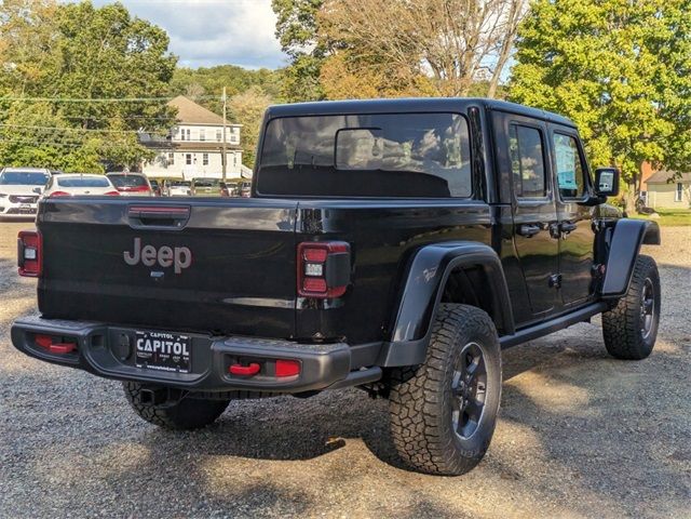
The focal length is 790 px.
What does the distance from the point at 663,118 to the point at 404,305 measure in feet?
99.7

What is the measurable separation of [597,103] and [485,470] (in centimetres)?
2981

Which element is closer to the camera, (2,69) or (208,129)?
(2,69)

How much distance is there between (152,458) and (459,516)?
1.75 metres

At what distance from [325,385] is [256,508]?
783mm

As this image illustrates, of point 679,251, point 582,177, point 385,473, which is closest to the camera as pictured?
point 385,473

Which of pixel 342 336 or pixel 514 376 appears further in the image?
pixel 514 376

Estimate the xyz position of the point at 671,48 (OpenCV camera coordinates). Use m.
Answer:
(12.68, -8.22, 30.75)

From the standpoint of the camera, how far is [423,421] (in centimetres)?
376

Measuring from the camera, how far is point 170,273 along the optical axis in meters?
3.57

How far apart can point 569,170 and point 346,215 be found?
3.05 metres

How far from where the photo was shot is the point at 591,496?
3.77 meters

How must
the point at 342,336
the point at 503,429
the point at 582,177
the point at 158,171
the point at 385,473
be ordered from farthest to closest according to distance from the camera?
the point at 158,171 → the point at 582,177 → the point at 503,429 → the point at 385,473 → the point at 342,336

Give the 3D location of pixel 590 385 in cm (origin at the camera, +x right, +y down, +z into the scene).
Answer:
(181, 93, 585)

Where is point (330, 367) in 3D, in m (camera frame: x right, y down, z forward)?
(-0.06, 0.44, 3.25)

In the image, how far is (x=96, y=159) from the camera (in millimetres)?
57656

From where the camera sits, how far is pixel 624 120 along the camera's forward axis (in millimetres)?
31094

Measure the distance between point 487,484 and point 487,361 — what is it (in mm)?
646

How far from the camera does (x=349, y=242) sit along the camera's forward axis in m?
3.34

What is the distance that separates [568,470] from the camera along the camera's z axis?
410cm

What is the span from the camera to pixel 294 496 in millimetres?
3760

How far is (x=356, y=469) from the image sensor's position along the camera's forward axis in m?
4.14

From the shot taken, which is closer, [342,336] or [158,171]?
[342,336]
